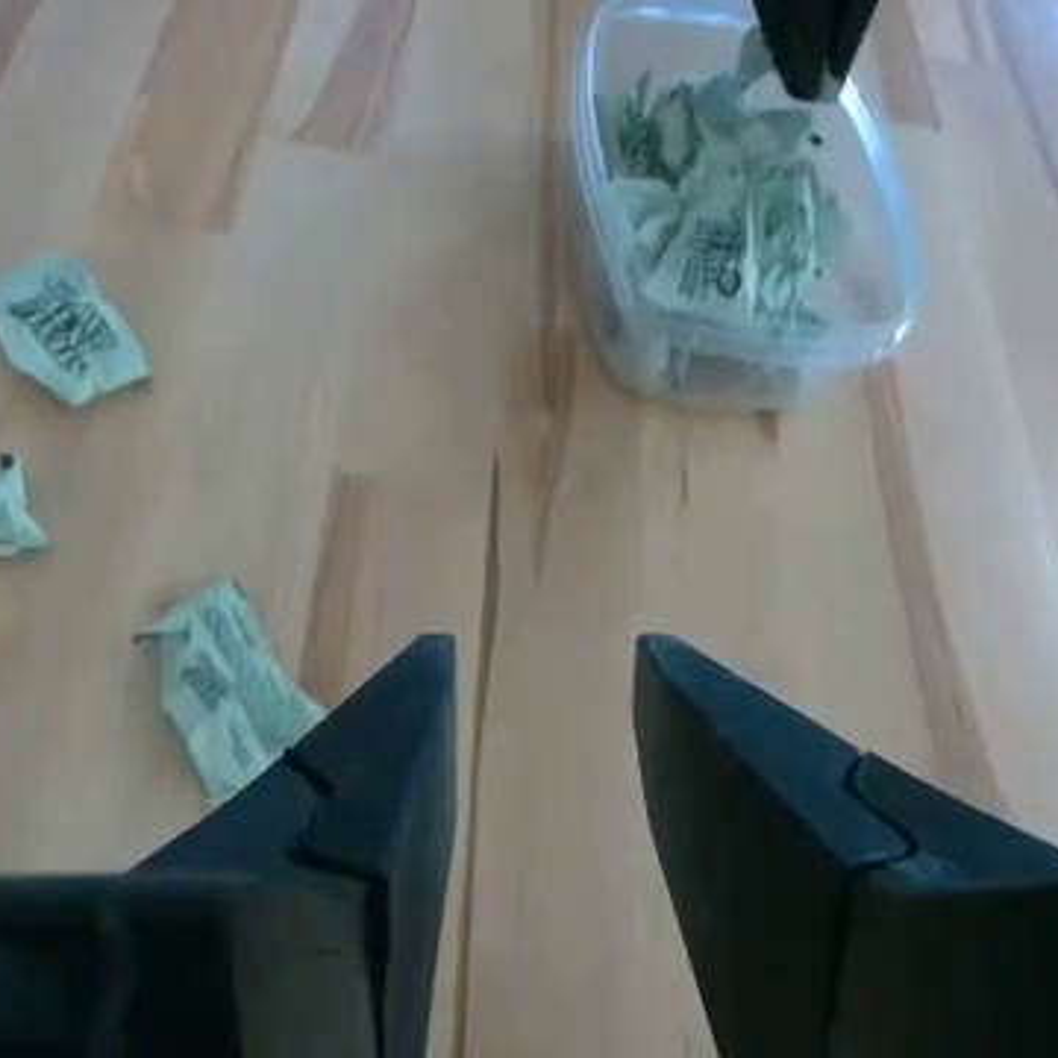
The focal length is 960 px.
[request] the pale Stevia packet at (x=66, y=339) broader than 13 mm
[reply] Yes
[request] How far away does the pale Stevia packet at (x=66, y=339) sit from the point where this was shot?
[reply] 261 mm or so.
